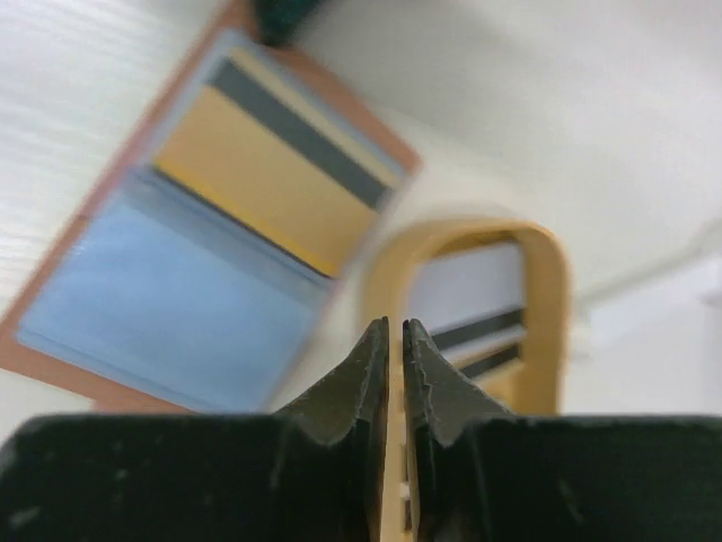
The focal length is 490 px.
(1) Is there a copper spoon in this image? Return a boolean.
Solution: false
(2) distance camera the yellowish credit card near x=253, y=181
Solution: roughly 198 mm
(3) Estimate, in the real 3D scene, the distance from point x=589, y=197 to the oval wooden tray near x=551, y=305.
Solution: roughly 87 mm
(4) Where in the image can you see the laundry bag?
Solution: not in this picture
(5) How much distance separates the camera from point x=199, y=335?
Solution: roughly 202 mm
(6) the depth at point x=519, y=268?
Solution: roughly 254 mm
